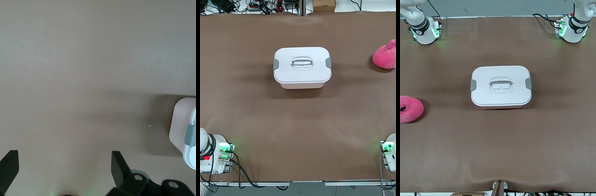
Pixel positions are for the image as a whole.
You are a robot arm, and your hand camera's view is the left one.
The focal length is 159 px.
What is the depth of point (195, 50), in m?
0.574
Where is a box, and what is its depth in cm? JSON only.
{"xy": [189, 138], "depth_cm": 47.2}
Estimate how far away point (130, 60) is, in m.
0.585
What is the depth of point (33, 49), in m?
0.585
